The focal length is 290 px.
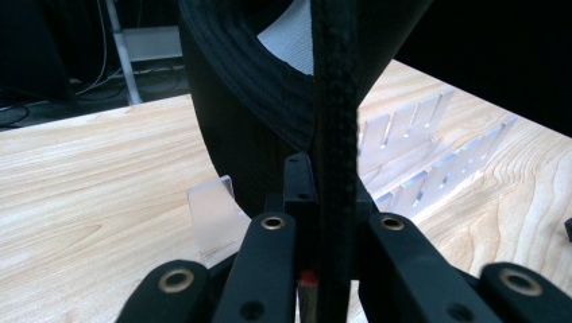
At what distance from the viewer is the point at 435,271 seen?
58 mm

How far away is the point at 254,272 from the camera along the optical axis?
0.057m

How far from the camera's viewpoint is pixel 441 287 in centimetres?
5.4
